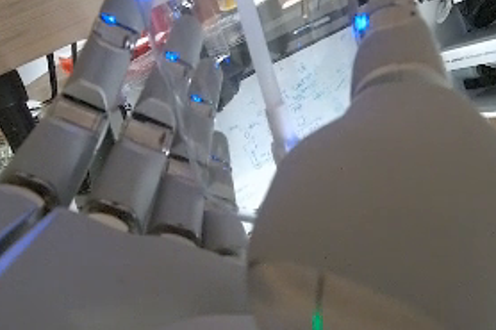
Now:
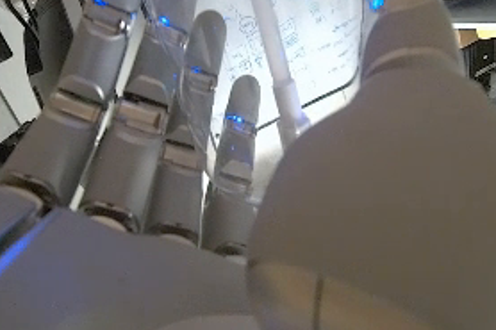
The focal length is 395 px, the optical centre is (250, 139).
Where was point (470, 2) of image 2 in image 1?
[495, 90]
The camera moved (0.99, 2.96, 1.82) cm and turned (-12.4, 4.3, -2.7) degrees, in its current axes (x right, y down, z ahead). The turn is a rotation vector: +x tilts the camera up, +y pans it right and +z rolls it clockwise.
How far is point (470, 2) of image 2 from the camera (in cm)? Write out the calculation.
Same point in image 1: (495, 90)
Lens distortion: small, but non-square pixels can throw off triangulation
Estimated depth ≈ 205.9 cm
